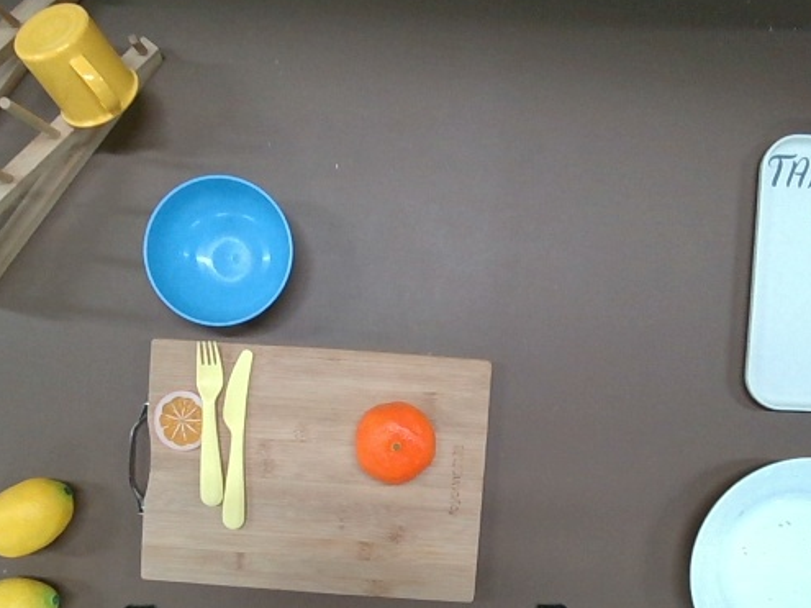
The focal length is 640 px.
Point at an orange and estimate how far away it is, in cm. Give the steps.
Pixel: (395, 430)
Endpoints: (395, 402), (395, 484)
Apparent size = 484 - 402 = 82 px
Actual size ≈ 7.3 cm
Distance = focal length × actual size / apparent size = 640 × 7.3 / 82 = 57.0 cm
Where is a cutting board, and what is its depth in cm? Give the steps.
Pixel: (326, 528)
Endpoints: (150, 458), (482, 481)
Apparent size = √((482 - 150)² + (481 - 458)²) = 333 px
Actual size ≈ 32.5 cm
Distance = focal length × actual size / apparent size = 640 × 32.5 / 333 = 62.5 cm
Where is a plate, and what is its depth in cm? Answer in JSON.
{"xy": [800, 551], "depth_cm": 63.1}
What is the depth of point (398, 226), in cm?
62.3
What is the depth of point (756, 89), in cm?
61.7
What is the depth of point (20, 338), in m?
0.626
